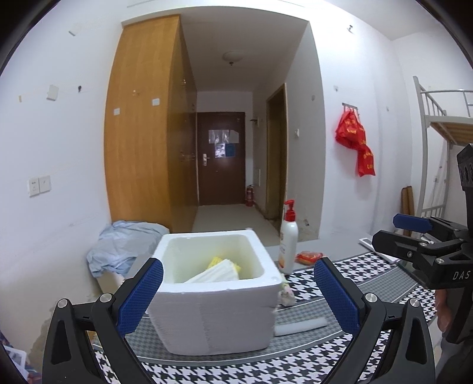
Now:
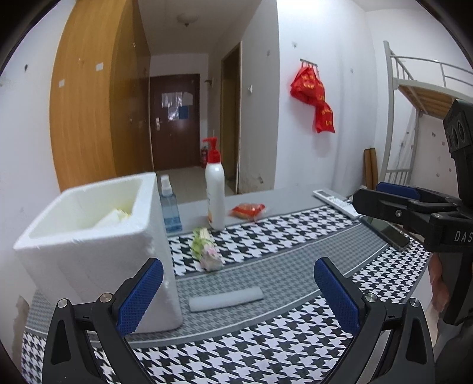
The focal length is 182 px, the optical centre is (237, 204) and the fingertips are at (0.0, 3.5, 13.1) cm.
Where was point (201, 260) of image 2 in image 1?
[280, 298]
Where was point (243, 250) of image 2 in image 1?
[309, 290]
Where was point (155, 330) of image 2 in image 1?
[246, 351]
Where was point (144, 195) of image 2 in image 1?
[261, 253]
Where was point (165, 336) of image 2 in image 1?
[255, 354]
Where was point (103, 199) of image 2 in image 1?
[206, 247]
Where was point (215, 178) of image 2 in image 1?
[291, 233]
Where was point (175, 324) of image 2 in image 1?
[264, 346]
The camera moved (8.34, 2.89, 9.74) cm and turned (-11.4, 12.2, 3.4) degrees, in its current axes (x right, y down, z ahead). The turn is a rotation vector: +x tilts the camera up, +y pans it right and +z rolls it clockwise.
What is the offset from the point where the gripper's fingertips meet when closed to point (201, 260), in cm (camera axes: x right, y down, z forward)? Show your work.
Match in image 1: (280, 298)
Lens distortion: too large to triangulate
Depth by eye: about 29.2 cm
Right of the camera: about -6.0 cm
Down from the camera: about 9.4 cm
From the fingertips = (right, down, depth) - fingertips = (-6.0, 9.4, 29.2) - (0.0, 3.5, 13.1) = (-6.0, 5.9, 16.1) cm
Is that point where the fingertips would close? no
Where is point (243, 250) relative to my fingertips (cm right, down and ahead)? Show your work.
Match in image 1: (309, 290)
Lens distortion: too large to triangulate
Depth by eye: about 34.5 cm
Right of the camera = (x - centre x) * depth / focal length = (243 - 237) * 34.5 / 182 = 1.1 cm
Down from the camera = (y - centre y) * depth / focal length = (250 - 204) * 34.5 / 182 = 8.7 cm
From the fingertips = (right, down, depth) - fingertips = (1.1, 8.7, 34.5) - (0.0, 3.5, 13.1) = (1.1, 5.2, 21.4) cm
Is that point where the fingertips would close? no
